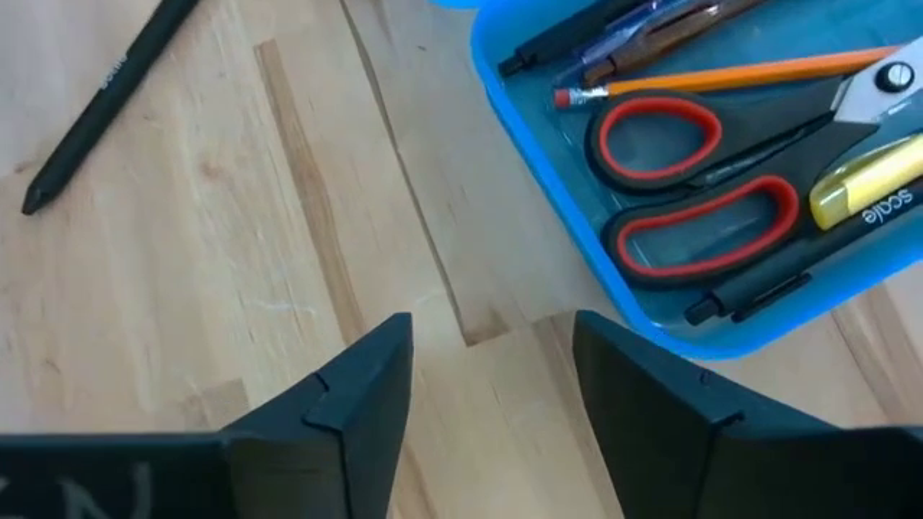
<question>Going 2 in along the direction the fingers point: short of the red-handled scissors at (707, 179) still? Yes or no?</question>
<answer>yes</answer>
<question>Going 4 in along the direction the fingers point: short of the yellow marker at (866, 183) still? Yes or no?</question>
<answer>no</answer>
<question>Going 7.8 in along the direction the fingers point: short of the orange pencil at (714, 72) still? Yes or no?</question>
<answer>no</answer>
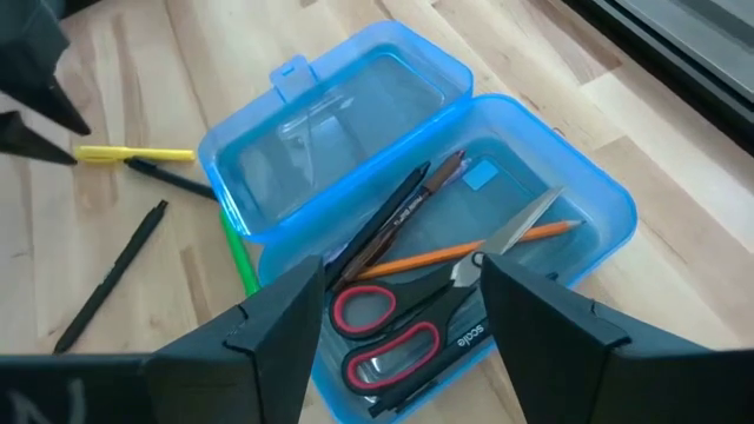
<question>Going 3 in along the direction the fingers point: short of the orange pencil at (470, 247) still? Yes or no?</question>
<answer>yes</answer>
